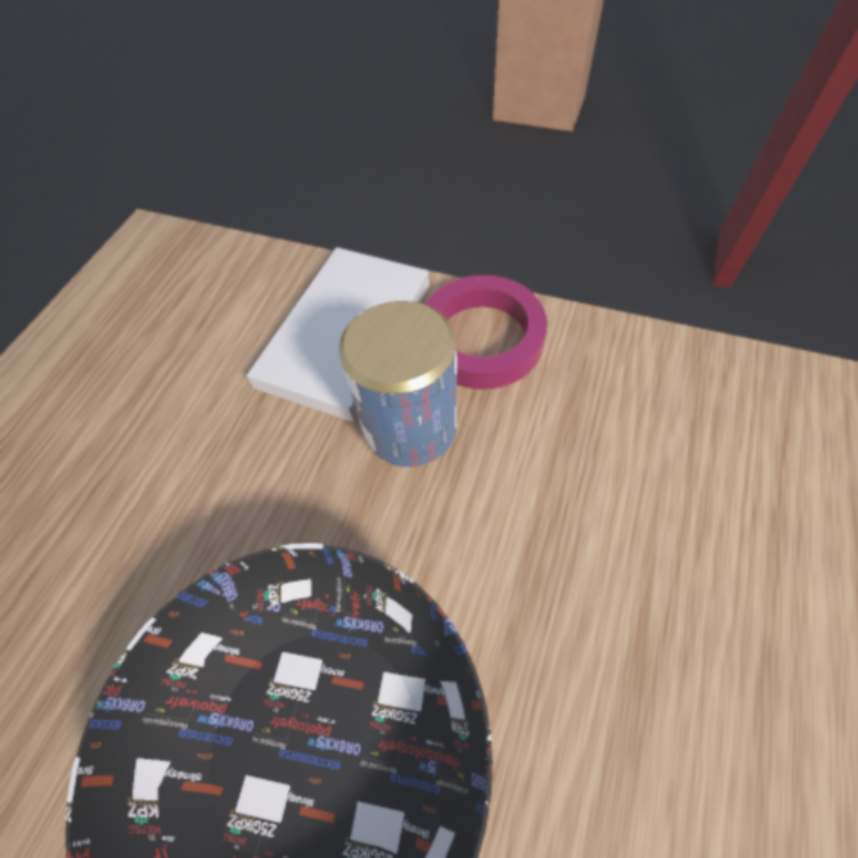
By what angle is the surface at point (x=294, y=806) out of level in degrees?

0°

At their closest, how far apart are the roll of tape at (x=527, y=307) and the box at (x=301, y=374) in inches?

0.6 inches

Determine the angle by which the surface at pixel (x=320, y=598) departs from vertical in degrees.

42°

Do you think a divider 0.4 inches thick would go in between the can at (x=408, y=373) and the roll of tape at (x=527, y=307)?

yes

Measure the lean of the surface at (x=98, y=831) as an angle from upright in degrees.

13°

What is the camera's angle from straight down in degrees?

30°

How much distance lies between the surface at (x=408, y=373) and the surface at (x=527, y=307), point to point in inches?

7.1 inches

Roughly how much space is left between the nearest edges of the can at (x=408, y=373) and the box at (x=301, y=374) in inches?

0.4 inches

